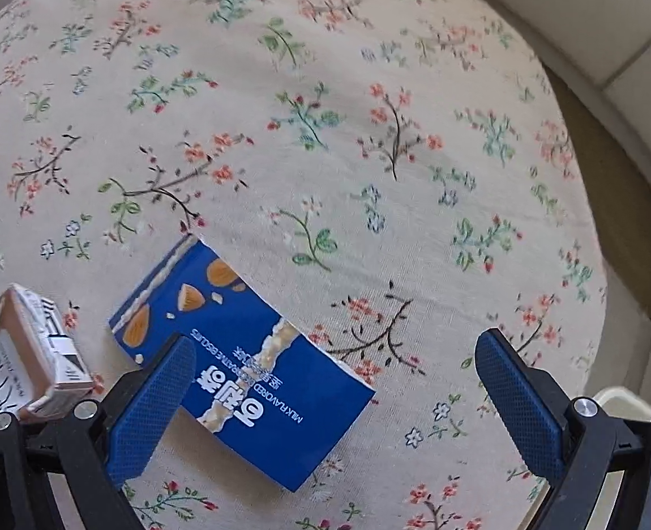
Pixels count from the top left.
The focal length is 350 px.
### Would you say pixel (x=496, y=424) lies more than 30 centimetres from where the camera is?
Nope.

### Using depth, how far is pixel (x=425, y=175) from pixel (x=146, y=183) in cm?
14.9 centimetres.

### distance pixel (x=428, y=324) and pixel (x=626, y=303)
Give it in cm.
67.6 centimetres.

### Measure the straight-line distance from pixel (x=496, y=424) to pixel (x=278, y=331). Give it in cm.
12.5 centimetres.

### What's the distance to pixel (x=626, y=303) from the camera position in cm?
52.1 centimetres.

